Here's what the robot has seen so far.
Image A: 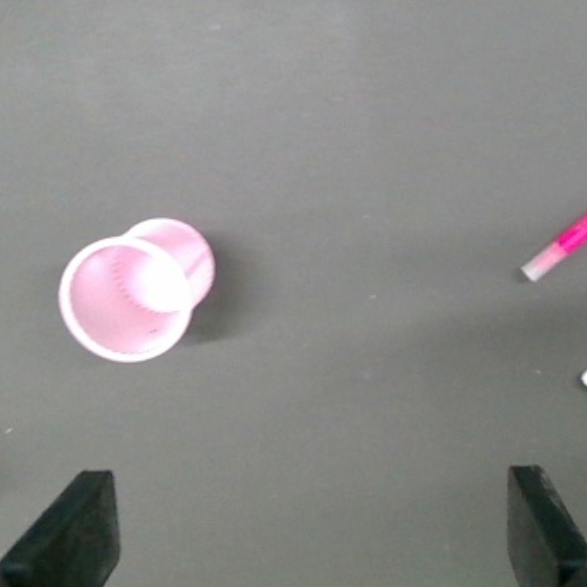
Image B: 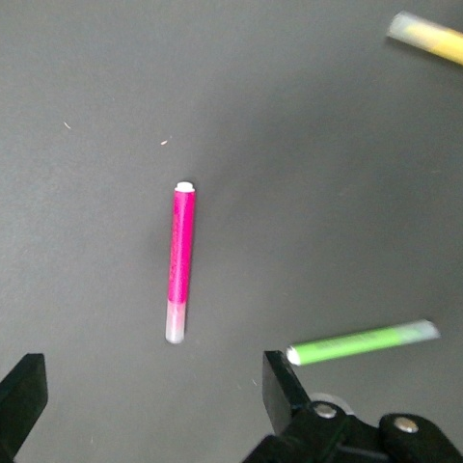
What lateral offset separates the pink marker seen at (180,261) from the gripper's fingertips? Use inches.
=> Right by 0.4 inches
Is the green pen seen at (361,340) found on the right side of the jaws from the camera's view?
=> Yes
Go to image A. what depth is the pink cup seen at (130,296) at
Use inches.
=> 21.9 inches
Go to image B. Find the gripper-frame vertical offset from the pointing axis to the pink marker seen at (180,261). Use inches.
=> Up by 1.1 inches
